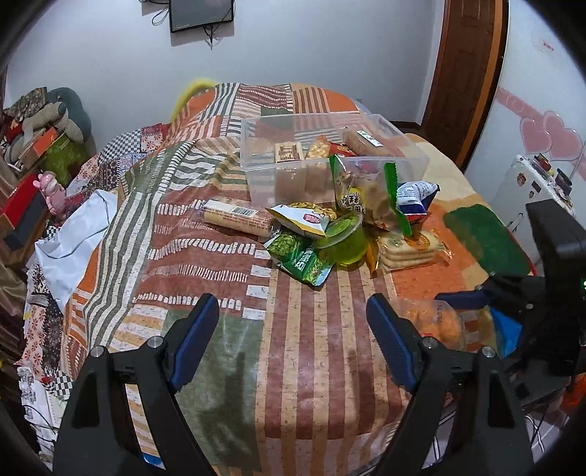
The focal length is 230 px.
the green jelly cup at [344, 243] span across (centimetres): 4.8
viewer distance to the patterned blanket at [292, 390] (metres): 0.143
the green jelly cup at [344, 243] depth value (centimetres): 21.6
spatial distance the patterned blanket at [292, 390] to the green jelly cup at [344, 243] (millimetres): 142
